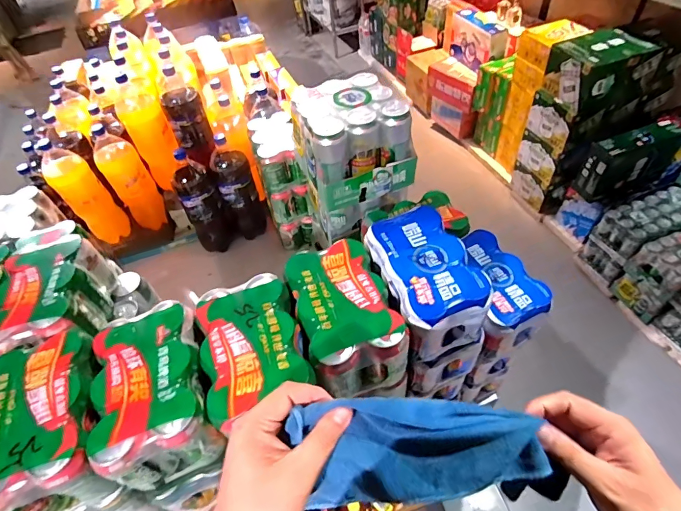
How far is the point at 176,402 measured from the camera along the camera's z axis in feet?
1.51

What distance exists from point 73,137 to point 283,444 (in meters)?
1.21

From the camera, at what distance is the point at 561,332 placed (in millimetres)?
1991

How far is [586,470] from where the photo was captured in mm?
347

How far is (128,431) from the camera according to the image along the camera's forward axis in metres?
0.45

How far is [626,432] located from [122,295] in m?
0.77

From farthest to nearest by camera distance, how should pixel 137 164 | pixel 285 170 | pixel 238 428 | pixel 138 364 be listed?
pixel 137 164
pixel 285 170
pixel 138 364
pixel 238 428

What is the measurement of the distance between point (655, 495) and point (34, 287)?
0.81 metres

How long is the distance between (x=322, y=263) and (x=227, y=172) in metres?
0.64

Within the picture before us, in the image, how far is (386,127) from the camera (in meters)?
0.74

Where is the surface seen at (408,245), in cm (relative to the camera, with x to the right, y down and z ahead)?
(9.9, -1.4, 57.4)

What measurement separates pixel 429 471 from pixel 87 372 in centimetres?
44.5

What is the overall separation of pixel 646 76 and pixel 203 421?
261.3cm

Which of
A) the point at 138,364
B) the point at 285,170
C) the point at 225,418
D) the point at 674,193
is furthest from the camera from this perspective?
the point at 674,193

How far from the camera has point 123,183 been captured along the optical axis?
114.3cm

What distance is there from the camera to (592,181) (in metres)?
2.05

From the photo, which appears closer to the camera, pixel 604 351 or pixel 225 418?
pixel 225 418

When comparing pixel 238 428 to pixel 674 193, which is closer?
pixel 238 428

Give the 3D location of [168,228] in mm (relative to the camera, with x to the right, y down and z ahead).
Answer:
(-565, -88, 1291)

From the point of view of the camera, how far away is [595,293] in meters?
2.19

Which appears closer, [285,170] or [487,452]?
[487,452]

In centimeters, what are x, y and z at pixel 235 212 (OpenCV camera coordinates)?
(-32.1, -13.3, 120.3)

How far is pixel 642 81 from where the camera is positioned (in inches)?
80.55
